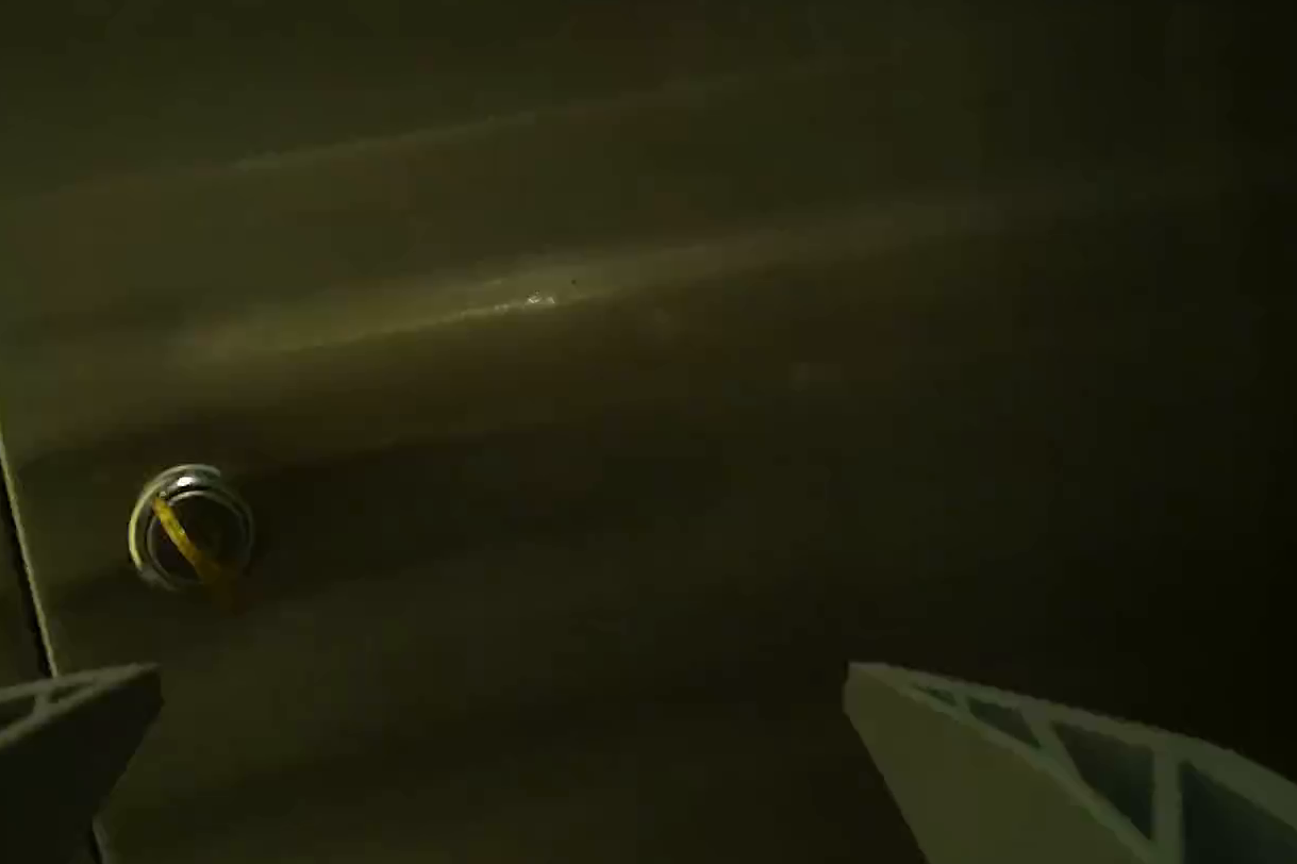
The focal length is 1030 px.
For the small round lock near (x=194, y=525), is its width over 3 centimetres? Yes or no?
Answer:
no
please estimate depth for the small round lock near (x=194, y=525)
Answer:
approximately 163 millimetres
